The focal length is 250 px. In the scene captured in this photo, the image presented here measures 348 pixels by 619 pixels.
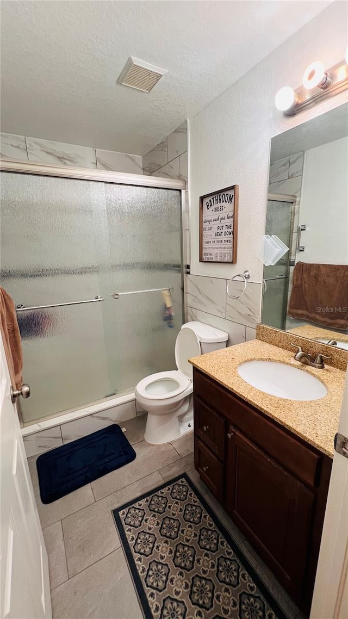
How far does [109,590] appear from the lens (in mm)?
1070

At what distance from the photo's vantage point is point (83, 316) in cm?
201

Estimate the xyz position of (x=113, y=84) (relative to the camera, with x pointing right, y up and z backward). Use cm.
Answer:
(-36, 134, -150)

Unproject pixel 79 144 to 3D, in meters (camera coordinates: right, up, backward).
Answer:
(-0.87, 1.52, -2.31)

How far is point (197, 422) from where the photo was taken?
4.53 ft

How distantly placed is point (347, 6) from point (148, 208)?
1.48 m

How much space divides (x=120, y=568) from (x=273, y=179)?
2.04m

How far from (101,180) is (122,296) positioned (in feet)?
2.92

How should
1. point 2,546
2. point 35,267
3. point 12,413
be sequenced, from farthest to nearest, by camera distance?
1. point 35,267
2. point 12,413
3. point 2,546

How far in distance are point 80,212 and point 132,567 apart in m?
2.07

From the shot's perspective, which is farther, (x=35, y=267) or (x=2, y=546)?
(x=35, y=267)

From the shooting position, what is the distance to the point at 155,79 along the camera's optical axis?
1.46m

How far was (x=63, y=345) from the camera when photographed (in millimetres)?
1967

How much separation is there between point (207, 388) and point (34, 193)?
1.66m

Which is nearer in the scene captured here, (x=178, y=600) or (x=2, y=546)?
(x=2, y=546)

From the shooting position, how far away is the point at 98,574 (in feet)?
3.70

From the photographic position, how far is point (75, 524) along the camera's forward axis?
1351 mm

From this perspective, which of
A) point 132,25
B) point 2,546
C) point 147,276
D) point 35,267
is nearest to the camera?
point 2,546

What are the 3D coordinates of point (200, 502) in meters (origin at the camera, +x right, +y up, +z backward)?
(0.15, -1.09, -1.41)

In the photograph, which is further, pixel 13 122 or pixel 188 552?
pixel 13 122

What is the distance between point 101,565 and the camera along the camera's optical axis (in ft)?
3.81

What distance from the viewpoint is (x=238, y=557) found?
3.79 ft

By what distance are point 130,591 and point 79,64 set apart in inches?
99.6
